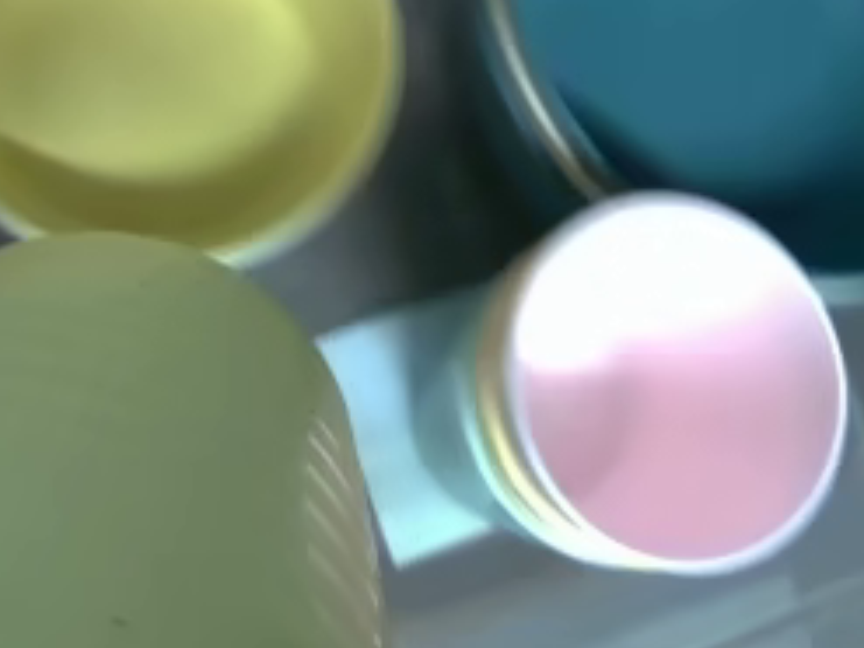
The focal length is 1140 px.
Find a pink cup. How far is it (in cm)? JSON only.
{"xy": [655, 432], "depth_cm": 28.9}
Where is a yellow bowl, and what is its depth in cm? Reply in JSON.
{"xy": [148, 43], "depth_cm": 31.9}
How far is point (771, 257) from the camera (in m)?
0.244
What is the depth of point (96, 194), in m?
0.308
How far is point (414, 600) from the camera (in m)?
0.339
